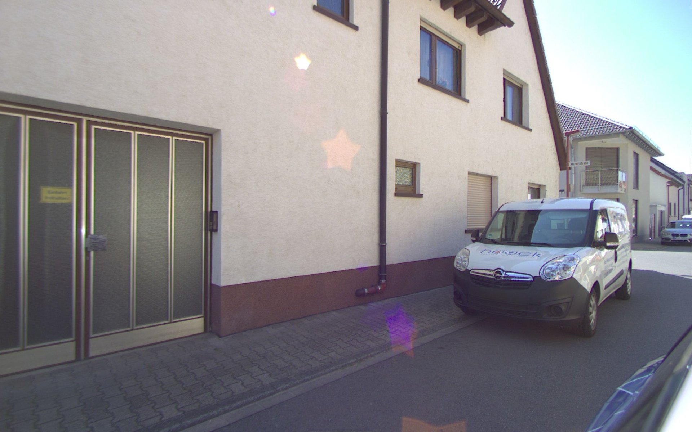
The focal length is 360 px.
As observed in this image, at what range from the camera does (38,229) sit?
3431 mm

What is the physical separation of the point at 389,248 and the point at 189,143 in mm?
3690

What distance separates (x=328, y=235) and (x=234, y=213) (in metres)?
1.57

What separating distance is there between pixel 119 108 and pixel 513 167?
9353 mm

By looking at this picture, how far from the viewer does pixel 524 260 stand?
4510 mm

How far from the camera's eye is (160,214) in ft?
13.7

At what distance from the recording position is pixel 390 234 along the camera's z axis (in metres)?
6.47

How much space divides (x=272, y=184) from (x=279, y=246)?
837 millimetres

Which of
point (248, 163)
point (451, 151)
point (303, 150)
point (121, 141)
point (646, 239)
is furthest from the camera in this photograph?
point (646, 239)

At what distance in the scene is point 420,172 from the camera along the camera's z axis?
712 cm

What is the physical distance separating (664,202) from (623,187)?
56.2 feet

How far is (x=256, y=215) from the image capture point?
4700mm

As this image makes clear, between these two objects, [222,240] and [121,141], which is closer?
[121,141]

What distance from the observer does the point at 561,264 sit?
14.3 ft

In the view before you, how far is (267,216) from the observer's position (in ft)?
15.7

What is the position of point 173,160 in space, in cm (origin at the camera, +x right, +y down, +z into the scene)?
(-194, -57, 415)

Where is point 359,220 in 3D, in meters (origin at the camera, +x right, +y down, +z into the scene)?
(0.29, 0.14, 5.95)

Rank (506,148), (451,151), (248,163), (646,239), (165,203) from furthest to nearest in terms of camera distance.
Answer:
(646,239)
(506,148)
(451,151)
(248,163)
(165,203)

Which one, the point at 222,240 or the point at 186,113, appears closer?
the point at 186,113

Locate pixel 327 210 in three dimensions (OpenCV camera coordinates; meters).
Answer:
(-0.22, -0.02, 5.48)

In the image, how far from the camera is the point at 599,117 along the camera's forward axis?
68.2 ft

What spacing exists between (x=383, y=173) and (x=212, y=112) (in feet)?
9.81

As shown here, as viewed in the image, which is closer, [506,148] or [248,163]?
[248,163]
